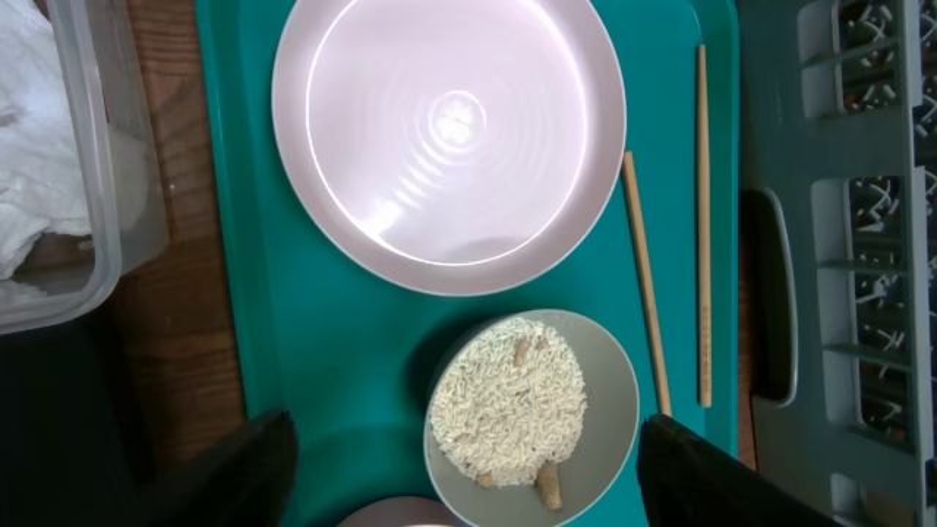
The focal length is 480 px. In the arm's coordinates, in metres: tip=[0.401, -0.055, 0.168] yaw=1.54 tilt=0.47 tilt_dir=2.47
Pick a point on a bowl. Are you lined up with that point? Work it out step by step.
Bowl: at (505, 505)
Going straight down, the gripper lands at: (375, 300)
Offset right in the picture ≈ 0.067 m
Offset up in the picture ≈ -0.112 m
Picture right, in the arm's axes = (cos(yaw), sin(yaw)) = (cos(1.54), sin(1.54)) = (0.031, 1.000)
Picture up, in the arm's axes = (-sin(yaw), cos(yaw)) = (-1.000, 0.031)
Move = offset right × picture right + offset up × picture up = 0.067 × (0.031, 1.000) + (-0.112) × (-1.000, 0.031) = (0.114, 0.064) m
Target = tip + move = (0.401, -0.055) + (0.114, 0.064) = (0.515, 0.009) m
Length of the move = √(0.114² + 0.064²) = 0.131 m
Lined up (within 0.02 m)? 0.131 ≥ 0.02, so no
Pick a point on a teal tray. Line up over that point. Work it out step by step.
Teal tray: at (343, 335)
Going straight down, the gripper lands at: (375, 300)
Offset right in the picture ≈ -0.016 m
Offset up in the picture ≈ -0.019 m
Picture right, in the arm's axes = (cos(yaw), sin(yaw)) = (cos(1.54), sin(1.54)) = (0.031, 1.000)
Picture up, in the arm's axes = (-sin(yaw), cos(yaw)) = (-1.000, 0.031)
Move = offset right × picture right + offset up × picture up = -0.016 × (0.031, 1.000) + (-0.019) × (-1.000, 0.031) = (0.019, -0.017) m
Target = tip + move = (0.401, -0.055) + (0.019, -0.017) = (0.420, -0.072) m
Length of the move = √(0.019² + (-0.017)²) = 0.025 m
Already lined up (within 0.02 m)? 0.025 ≥ 0.02, so no
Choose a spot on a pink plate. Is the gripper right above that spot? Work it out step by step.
Pink plate: at (450, 97)
Going straight down, the gripper lands at: (375, 300)
Offset right in the picture ≈ 0.039 m
Offset up in the picture ≈ 0.109 m
Picture right, in the arm's axes = (cos(yaw), sin(yaw)) = (cos(1.54), sin(1.54)) = (0.031, 1.000)
Picture up, in the arm's axes = (-sin(yaw), cos(yaw)) = (-1.000, 0.031)
Move = offset right × picture right + offset up × picture up = 0.039 × (0.031, 1.000) + 0.109 × (-1.000, 0.031) = (-0.108, 0.042) m
Target = tip + move = (0.401, -0.055) + (-0.108, 0.042) = (0.293, -0.013) m
Length of the move = √((-0.108)² + 0.042²) = 0.116 m
Lined up (within 0.02 m)? 0.116 ≥ 0.02, so no
